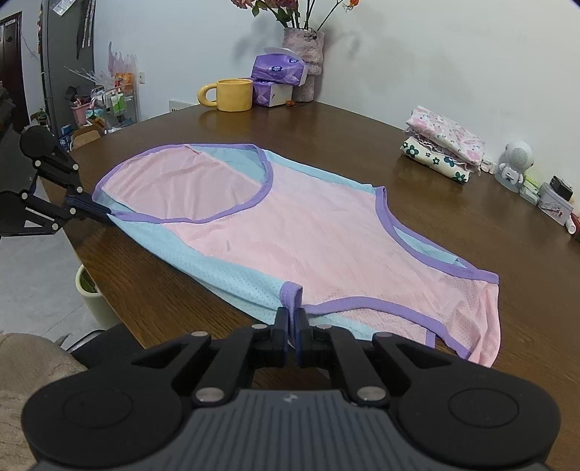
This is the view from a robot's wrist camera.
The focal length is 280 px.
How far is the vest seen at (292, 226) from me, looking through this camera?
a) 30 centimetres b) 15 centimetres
a
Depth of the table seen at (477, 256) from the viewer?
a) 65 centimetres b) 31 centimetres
b
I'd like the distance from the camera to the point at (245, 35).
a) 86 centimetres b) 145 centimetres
a
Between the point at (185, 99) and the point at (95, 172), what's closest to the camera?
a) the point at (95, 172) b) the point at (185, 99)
a
